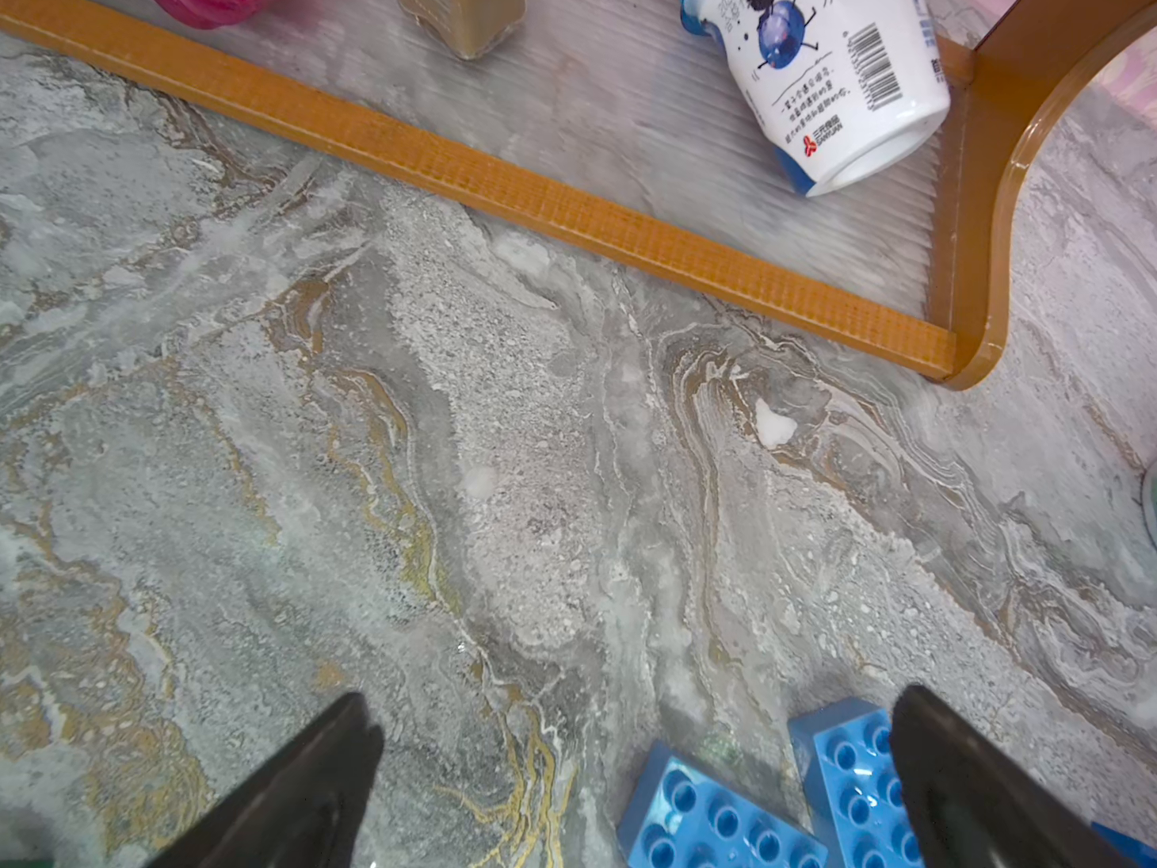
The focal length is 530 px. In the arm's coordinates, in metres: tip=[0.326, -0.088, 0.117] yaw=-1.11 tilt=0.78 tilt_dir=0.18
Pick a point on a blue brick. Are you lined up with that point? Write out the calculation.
Blue brick: at (702, 840)
Where the gripper would land, going straight down: (559, 642)
Error right in the picture ≈ 0.046 m
Error up in the picture ≈ -0.055 m
Picture right, in the arm's axes = (cos(yaw), sin(yaw)) = (cos(-1.11), sin(-1.11)) = (0.445, -0.896)
Picture up, in the arm's axes = (-sin(yaw), cos(yaw)) = (0.896, 0.445)
Move = error right × picture right + error up × picture up = 0.046 × (0.445, -0.896) + (-0.055) × (0.896, 0.445) = (-0.029, -0.066) m
New position = tip + move = (0.326, -0.088) + (-0.029, -0.066) = (0.297, -0.154) m
Length of the move = √((-0.029)² + (-0.066)²) = 0.072 m
Lined up (within 0.02 m)? 0.072 ≥ 0.02, so no
